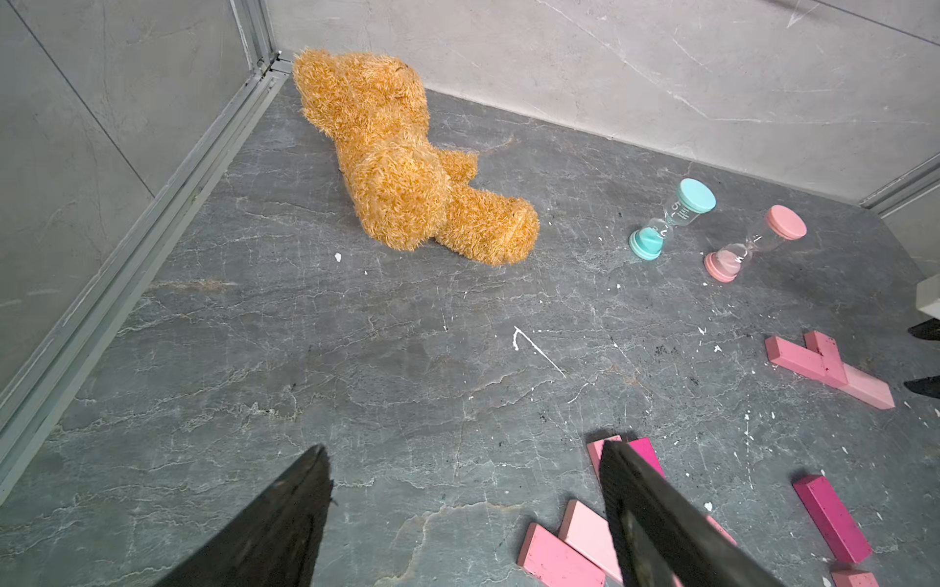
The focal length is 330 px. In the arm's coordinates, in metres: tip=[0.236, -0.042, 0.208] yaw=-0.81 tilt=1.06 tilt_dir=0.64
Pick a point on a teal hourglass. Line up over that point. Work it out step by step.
Teal hourglass: at (671, 218)
Going straight down, the gripper lands at: (418, 496)
Gap right in the picture ≈ 0.274 m
Gap up in the picture ≈ 0.264 m
Picture right, in the arm's axes = (cos(yaw), sin(yaw)) = (cos(-0.81), sin(-0.81)) = (0.689, -0.724)
Picture up, in the arm's axes = (-sin(yaw), cos(yaw)) = (0.724, 0.689)
Move = gap right × picture right + gap up × picture up = 0.274 × (0.689, -0.724) + 0.264 × (0.724, 0.689) = (0.380, -0.016) m
Goal = tip + move = (0.236, -0.042) + (0.380, -0.016) = (0.616, -0.058) m
Length of the move = √(0.380² + (-0.016)²) = 0.380 m
Lined up before the move (within 0.02 m)? 0.380 ≥ 0.02, so no
